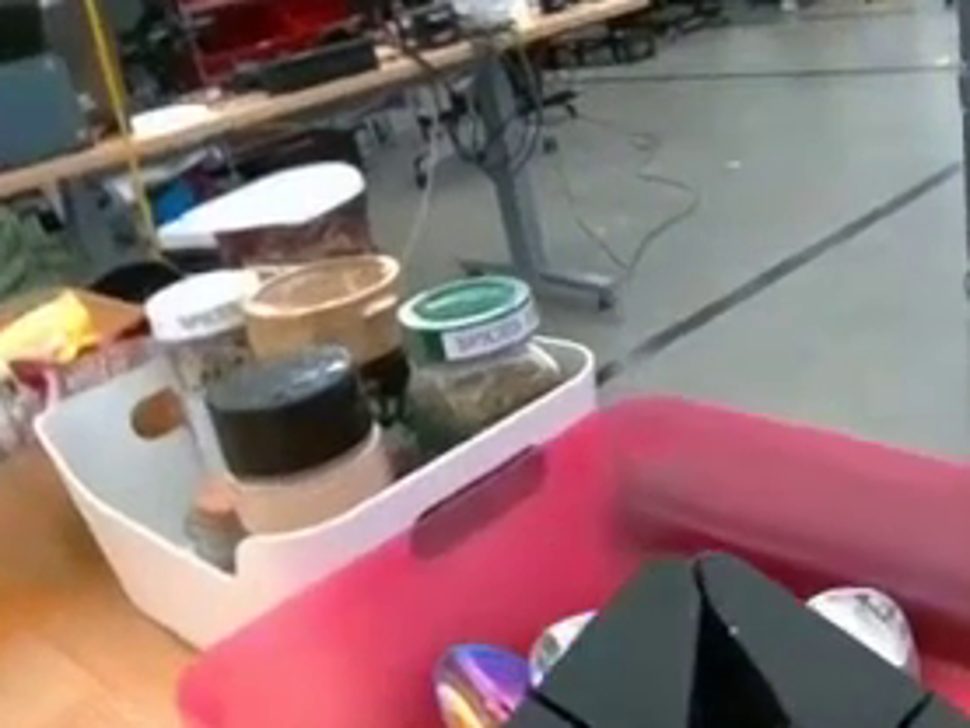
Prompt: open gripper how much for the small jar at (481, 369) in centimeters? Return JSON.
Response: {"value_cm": 4.6}

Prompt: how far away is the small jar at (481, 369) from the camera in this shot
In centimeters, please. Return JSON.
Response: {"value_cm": 35.9}

